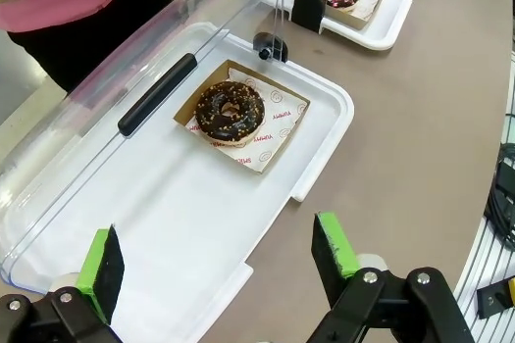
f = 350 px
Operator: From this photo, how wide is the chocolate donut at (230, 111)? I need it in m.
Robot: around 0.091 m
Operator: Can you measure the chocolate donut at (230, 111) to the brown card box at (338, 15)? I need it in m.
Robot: around 0.272 m
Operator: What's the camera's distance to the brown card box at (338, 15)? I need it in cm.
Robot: around 56.5 cm
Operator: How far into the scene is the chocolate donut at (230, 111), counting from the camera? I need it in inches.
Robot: around 18.9 in
